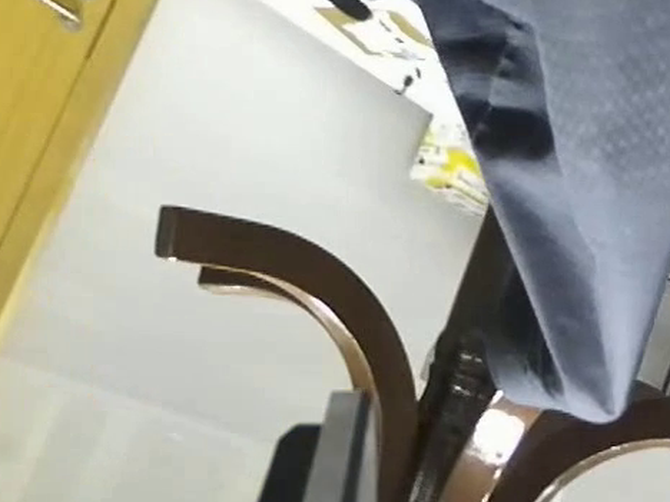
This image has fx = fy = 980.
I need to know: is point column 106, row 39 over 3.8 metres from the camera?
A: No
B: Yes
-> A
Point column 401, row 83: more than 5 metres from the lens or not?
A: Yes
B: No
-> B
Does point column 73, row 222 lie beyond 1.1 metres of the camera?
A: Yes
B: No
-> A
